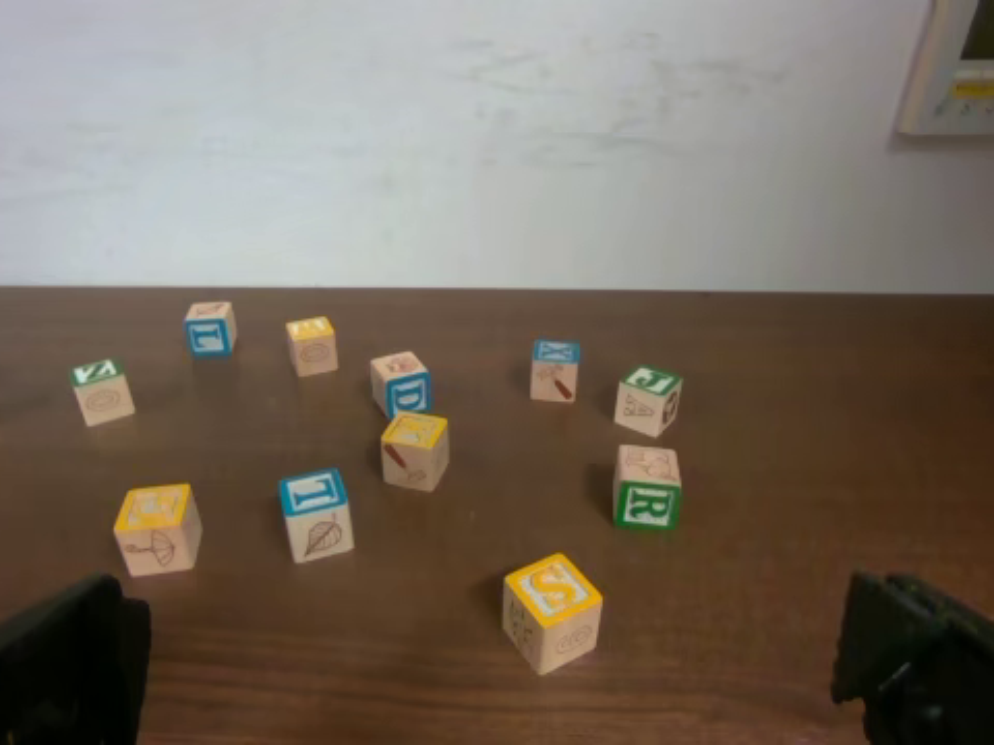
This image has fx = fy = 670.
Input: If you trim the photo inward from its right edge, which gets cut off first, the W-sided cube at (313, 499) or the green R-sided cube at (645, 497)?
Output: the green R-sided cube
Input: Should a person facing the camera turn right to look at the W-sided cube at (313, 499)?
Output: yes
